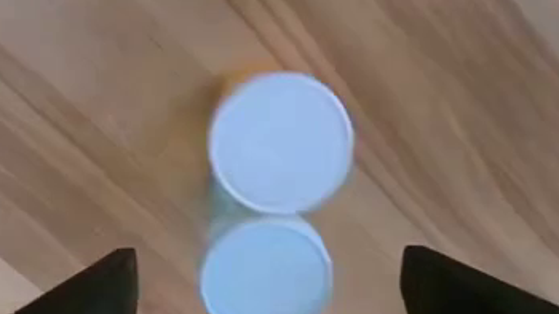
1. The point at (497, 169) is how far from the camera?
6.7 inches
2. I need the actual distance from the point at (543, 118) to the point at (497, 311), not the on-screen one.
4.3 inches
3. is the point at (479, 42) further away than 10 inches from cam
Nope
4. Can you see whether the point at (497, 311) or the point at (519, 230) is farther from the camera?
The point at (519, 230)
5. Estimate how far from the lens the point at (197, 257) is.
6.5 inches
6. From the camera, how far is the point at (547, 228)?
7.1 inches
